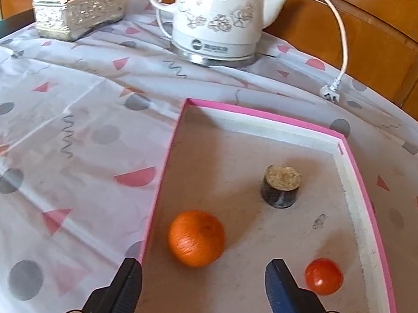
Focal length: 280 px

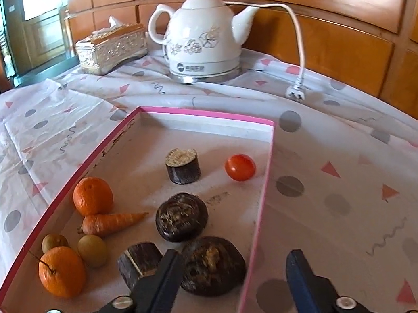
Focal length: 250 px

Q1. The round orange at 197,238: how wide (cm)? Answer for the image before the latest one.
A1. 3.8 centimetres

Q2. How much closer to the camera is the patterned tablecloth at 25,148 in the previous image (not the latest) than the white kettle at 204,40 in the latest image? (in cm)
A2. 13.9 centimetres

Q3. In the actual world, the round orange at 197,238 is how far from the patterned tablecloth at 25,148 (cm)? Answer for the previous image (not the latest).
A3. 20.7 centimetres

